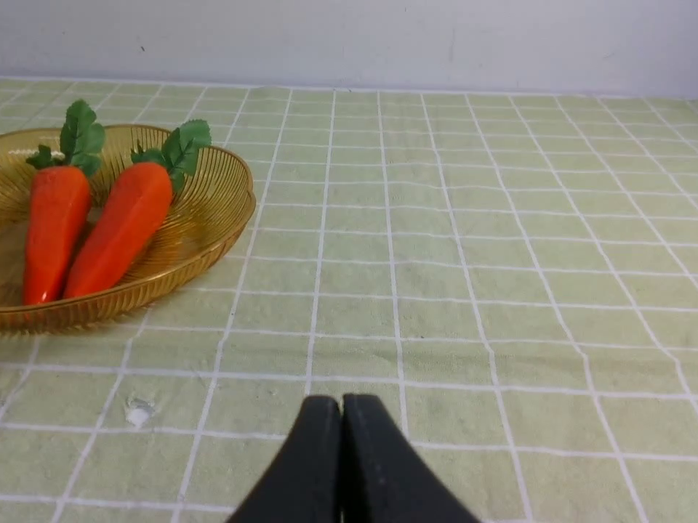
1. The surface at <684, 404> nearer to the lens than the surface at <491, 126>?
yes
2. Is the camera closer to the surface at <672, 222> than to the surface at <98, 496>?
no
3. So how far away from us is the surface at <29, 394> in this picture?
32.5 cm
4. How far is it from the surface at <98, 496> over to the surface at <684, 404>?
28.7 cm
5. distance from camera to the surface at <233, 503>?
27.7 cm
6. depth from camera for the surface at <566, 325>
39.6 cm
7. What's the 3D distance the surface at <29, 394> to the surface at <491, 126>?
50.7 cm
